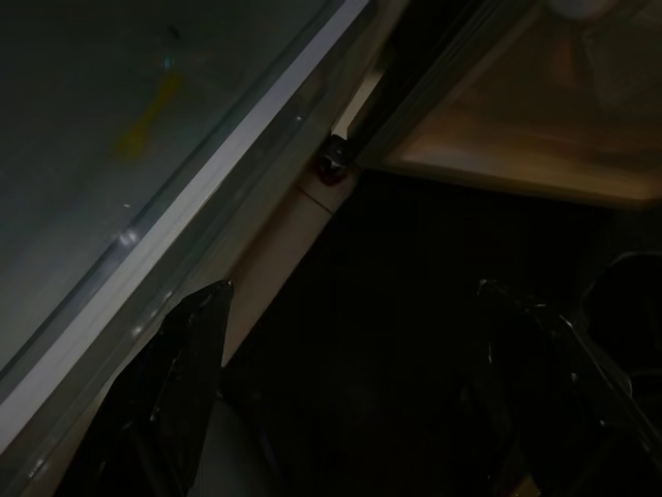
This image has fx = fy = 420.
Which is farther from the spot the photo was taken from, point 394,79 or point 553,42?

point 394,79

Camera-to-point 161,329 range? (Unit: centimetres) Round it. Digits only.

8

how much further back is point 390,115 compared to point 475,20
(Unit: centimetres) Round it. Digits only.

12

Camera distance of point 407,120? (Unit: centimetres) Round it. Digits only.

44

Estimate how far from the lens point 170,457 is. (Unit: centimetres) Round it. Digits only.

7

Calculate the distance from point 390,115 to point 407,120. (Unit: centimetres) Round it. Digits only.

2

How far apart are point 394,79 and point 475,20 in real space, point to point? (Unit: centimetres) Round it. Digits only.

10

